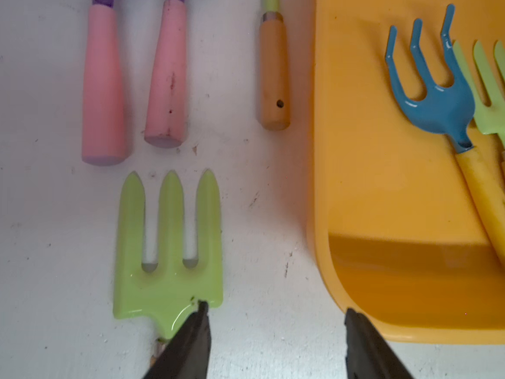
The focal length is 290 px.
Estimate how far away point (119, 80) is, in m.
0.204
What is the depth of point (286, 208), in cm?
22.5
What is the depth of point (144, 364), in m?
0.191
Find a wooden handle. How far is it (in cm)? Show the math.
Pixel: (275, 92)
Endpoints: (275, 12), (275, 130)
Size in pixels = 130 − 12 = 118 px
Physical size ≈ 9.0 cm
Depth = focal length × physical size ÷ size in pixels = 290 × 9.0 ÷ 118 = 22.1 cm
